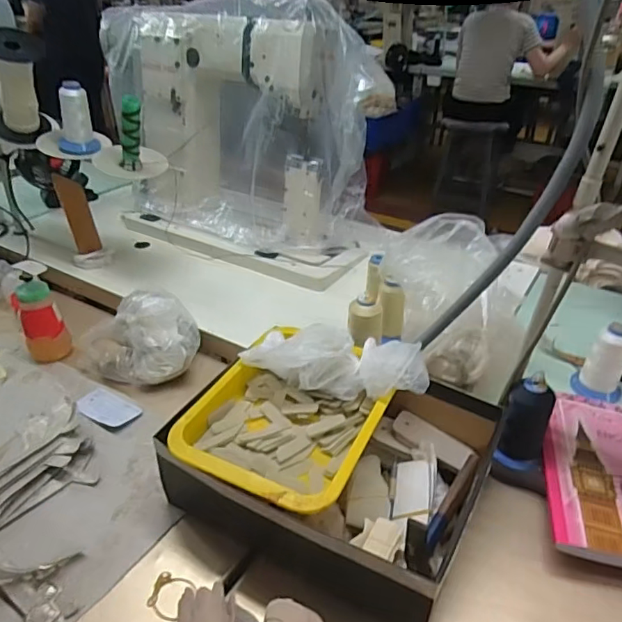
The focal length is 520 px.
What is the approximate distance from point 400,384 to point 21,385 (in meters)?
0.570

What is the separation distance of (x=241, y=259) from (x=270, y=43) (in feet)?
1.276

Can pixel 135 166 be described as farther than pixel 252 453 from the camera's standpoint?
Yes

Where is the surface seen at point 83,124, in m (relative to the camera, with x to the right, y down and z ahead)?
(-0.392, -0.321, 0.914)

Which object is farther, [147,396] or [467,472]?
[147,396]

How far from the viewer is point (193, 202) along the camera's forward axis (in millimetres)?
1129

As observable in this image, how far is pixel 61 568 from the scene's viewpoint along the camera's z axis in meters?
0.544

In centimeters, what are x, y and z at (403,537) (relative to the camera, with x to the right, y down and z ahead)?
(9.4, 22.9, 51.1)

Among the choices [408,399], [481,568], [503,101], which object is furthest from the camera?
[503,101]

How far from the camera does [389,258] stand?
76.8 cm

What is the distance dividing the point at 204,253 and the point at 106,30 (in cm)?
52.0

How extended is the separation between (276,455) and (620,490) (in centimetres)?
39.7

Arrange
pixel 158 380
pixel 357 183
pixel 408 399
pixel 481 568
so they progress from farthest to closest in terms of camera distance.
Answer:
1. pixel 357 183
2. pixel 158 380
3. pixel 408 399
4. pixel 481 568

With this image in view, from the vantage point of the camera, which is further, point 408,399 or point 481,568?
point 408,399

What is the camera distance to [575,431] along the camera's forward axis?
64.7 centimetres

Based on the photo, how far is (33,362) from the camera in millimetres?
828

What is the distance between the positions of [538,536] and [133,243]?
91.1cm

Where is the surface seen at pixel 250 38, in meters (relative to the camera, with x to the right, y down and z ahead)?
(-0.109, -0.491, 0.951)

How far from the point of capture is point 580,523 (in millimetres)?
536

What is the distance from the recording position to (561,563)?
54.5cm

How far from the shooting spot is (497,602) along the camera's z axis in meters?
0.510

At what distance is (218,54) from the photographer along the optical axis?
999 millimetres

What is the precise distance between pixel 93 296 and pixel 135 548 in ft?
1.927
